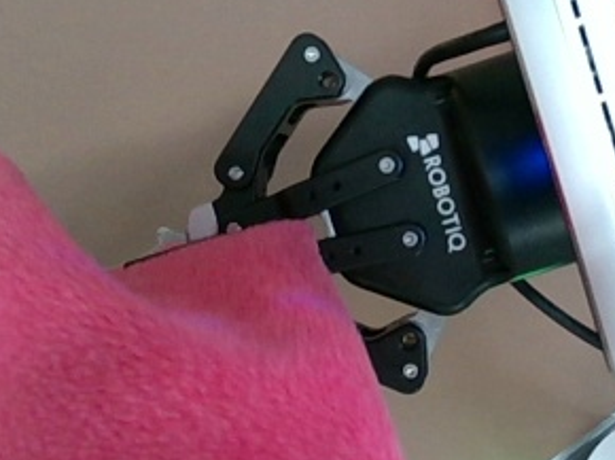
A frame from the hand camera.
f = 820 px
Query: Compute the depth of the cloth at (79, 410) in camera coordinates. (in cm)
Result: Roughly 13 cm.
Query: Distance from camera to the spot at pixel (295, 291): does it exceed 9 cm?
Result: Yes.
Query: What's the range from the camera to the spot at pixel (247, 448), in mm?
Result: Roughly 132 mm from the viewpoint.
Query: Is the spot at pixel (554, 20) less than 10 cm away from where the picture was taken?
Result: No.
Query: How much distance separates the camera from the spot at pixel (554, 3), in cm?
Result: The camera is 21 cm from the spot at pixel (554, 3).
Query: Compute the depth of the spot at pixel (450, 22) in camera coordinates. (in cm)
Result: It's 70 cm away.
